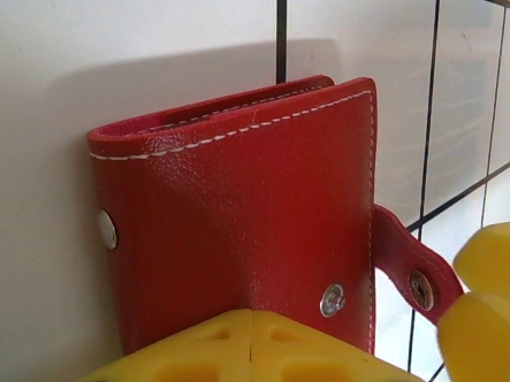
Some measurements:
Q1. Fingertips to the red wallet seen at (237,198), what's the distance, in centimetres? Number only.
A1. 3.0

